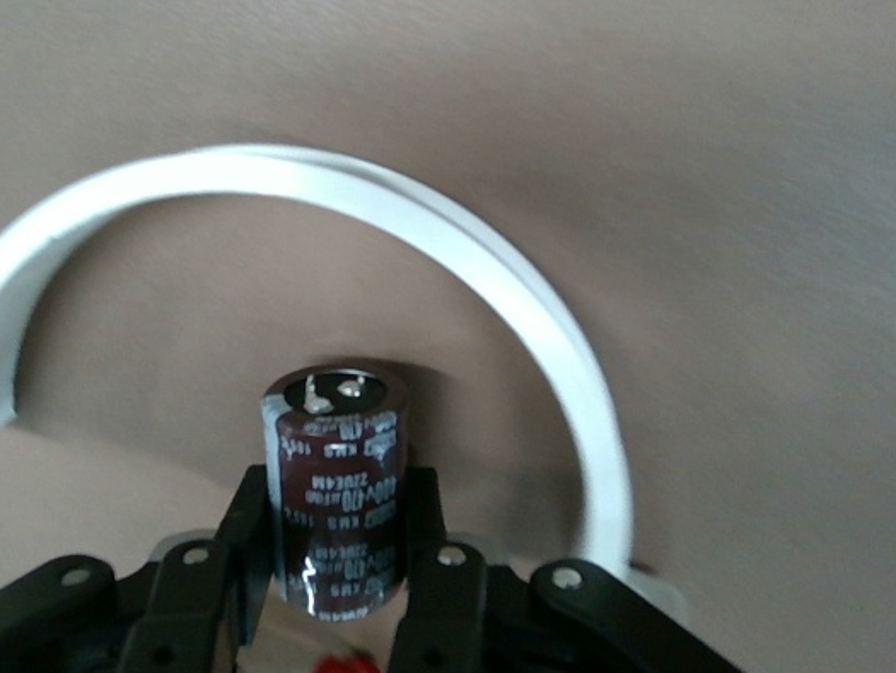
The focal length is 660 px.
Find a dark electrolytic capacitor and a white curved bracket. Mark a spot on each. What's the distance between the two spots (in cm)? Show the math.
Dark electrolytic capacitor: at (335, 484), depth ≈ 12.9 cm
White curved bracket: at (258, 171), depth ≈ 12.5 cm
Gap across the image ≈ 6.2 cm
Depth gap = 12.9 − 12.5 = 0.4 cm
Total distance = √(gap across the image² + depth gap²) = √(6.2² + 0.4²) = 6.2 cm
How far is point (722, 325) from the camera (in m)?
0.140
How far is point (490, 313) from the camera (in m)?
0.148
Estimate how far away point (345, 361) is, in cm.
15.7
